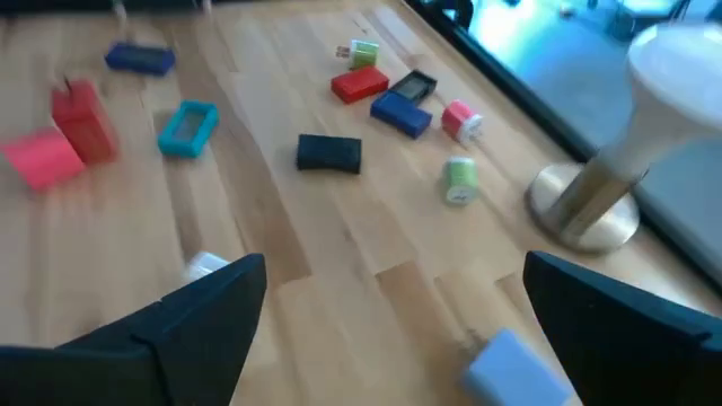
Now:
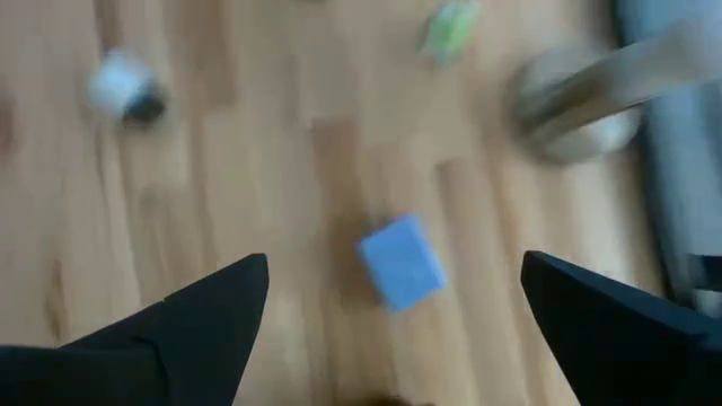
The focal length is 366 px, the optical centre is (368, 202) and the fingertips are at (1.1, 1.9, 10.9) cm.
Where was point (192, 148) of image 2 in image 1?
[275, 321]
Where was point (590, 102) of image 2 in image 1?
[598, 193]
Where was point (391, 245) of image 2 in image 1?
[502, 364]
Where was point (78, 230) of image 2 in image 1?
out of view
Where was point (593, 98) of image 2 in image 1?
[601, 188]
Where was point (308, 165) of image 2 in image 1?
[386, 310]
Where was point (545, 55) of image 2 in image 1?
[538, 178]
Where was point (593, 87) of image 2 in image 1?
[599, 178]
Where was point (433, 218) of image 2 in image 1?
[519, 331]
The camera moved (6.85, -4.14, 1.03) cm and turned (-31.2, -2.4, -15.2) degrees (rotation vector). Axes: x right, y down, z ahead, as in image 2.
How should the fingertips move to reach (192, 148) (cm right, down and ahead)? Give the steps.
Match in image 1: (275, 321)
Lens distortion: small
Corrected for the turn = (275, 321) rotated by (31.2, 2.4, 15.2) degrees = (291, 92)
Parallax in x = 291 - 192 = 99 px
Pixels from centre = 291 - 368 = -77 px
Depth = (focal length * move right - pixels from centre * move ahead) / parallax = (366 * 6.85 - (-77) * 1.03) / 99 = (2507.1 - (-79.31)) / 99 = 2586.41 / 99 = 26.1 cm
Right of the camera = (x - centre x) * depth / focal length = (192 - 368) * 26.1 / 366 = -12.6 cm
Down from the camera = (y - centre y) * depth / focal length = (148 - 202) * 26.1 / 366 = -3.9 cm
Offset = (right, down, depth) - fingertips = (-12.6, -3.9, 26.1) - (1.1, 1.9, 10.9) = (-13.7, -5.8, 15.2) cm
Between the fingers? no
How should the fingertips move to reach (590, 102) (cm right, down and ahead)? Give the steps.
Match in image 1: (598, 193)
Lens distortion: small
Corrected for the turn = (598, 193) rotated by (31.2, 2.4, 15.2) degrees = (674, 48)
Parallax in x = 674 - 590 = 84 px
Pixels from centre = 674 - 368 = 306 px
Depth = (focal length * move right - pixels from centre * move ahead) / parallax = (366 * 6.85 - 306 * 1.03) / 84 = (2507.1 - 315.18) / 84 = 2191.92 / 84 = 26.1 cm
Right of the camera ≈ 16.0 cm
Down from the camera ≈ -7.3 cm
Offset = (right, down, depth) - fingertips = (16.0, -7.3, 26.1) - (1.1, 1.9, 10.9) = (14.9, -9.2, 15.2) cm
Between the fingers? no
